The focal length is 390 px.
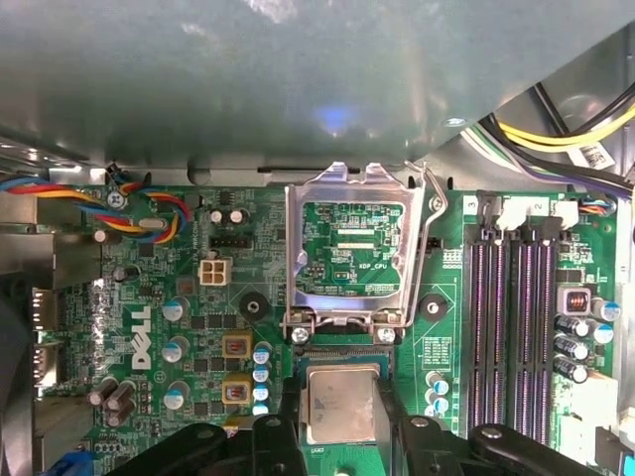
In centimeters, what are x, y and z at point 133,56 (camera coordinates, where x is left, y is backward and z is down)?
(2.9, -6.1, -2.9)

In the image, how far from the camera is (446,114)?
0.296ft

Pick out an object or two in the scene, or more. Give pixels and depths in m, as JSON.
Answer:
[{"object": "cpu", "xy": [342, 402], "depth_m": 0.159}]

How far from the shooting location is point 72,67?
6.6 cm

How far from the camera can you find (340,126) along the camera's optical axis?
101mm

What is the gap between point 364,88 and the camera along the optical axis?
0.074m

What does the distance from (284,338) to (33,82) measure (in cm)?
11.8

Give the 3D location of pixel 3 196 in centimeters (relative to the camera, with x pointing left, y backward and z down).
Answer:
(10.6, -13.1, -1.6)

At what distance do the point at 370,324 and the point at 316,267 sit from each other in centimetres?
3.2

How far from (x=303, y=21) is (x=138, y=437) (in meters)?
0.175

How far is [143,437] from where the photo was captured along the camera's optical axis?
6.45 inches

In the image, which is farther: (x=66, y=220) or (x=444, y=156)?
(x=444, y=156)

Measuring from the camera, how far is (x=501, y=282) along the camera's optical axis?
0.162 m

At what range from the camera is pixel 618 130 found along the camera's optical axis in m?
0.176

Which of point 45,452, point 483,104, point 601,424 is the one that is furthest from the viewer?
point 601,424

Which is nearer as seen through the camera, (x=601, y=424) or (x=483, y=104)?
(x=483, y=104)

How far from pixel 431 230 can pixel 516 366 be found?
67 millimetres

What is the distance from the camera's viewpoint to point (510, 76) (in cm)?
6.7
